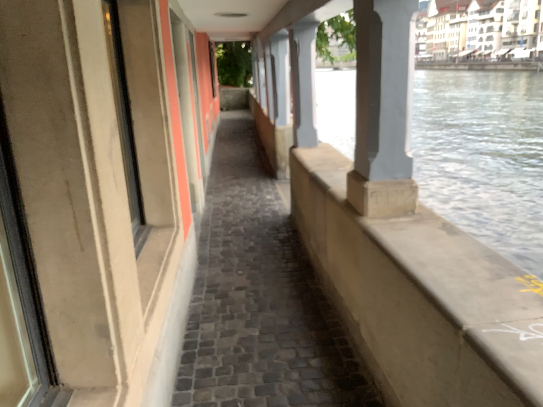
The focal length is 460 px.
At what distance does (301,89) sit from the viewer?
4.39 m

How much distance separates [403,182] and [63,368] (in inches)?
69.7

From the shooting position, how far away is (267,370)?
231 cm

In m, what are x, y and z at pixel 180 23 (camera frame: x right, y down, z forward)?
(-0.81, -1.68, 4.24)

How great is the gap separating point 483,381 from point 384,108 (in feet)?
4.57

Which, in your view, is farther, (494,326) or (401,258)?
(401,258)

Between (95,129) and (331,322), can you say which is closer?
(95,129)

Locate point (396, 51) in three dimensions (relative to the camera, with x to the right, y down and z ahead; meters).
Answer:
(0.63, -0.74, 2.20)

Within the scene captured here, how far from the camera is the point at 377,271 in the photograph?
2037mm

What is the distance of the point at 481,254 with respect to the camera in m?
1.87

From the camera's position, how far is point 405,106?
2.30 meters

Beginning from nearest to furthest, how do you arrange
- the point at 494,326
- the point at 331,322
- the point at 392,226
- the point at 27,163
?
1. the point at 27,163
2. the point at 494,326
3. the point at 392,226
4. the point at 331,322

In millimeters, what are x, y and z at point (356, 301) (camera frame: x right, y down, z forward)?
(472, 514, 2406)

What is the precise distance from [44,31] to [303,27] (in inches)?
132

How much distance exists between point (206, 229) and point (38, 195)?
329 cm

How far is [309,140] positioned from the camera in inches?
176

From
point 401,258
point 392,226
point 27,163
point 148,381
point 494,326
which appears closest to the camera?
point 27,163

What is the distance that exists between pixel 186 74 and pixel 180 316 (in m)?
2.75

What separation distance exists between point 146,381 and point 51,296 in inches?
19.9

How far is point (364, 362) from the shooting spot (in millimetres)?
2330

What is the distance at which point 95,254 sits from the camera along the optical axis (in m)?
1.36

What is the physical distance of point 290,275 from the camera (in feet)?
11.3

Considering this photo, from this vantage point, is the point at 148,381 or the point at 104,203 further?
the point at 148,381
